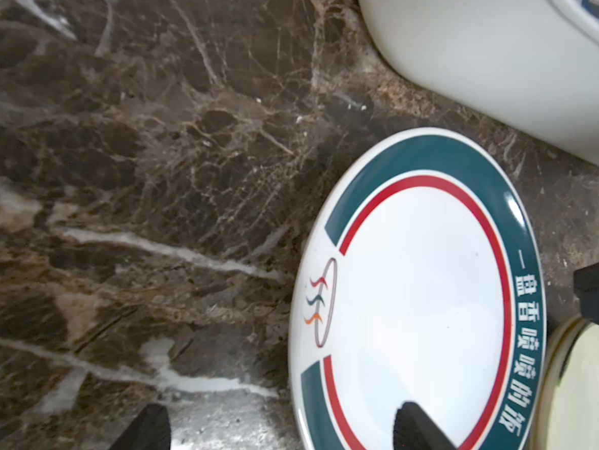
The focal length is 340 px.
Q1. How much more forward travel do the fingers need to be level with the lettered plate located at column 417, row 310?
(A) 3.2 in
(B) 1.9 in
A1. (A)

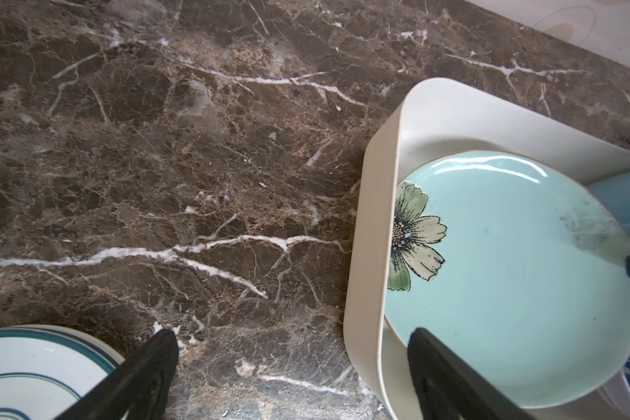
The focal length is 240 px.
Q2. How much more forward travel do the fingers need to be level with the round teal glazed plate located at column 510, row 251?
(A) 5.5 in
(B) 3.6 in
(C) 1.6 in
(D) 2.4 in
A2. (A)

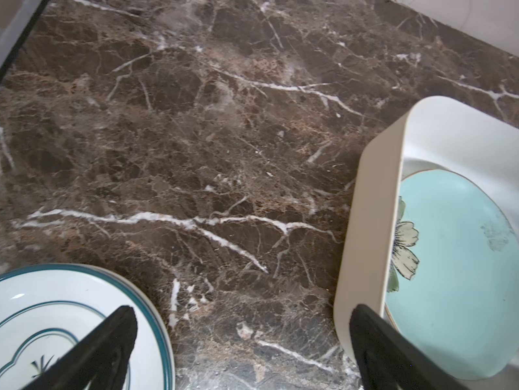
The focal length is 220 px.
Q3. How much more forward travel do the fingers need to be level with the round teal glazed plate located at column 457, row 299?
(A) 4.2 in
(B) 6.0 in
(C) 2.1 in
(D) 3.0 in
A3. (A)

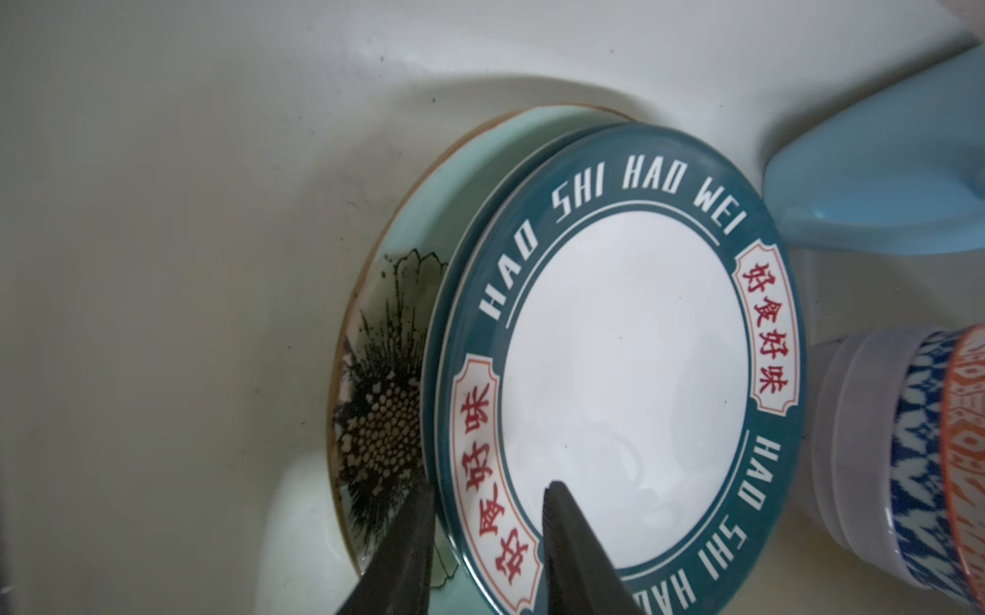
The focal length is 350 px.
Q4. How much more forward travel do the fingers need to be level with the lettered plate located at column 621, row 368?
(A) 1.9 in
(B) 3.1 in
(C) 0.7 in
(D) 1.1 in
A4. (A)

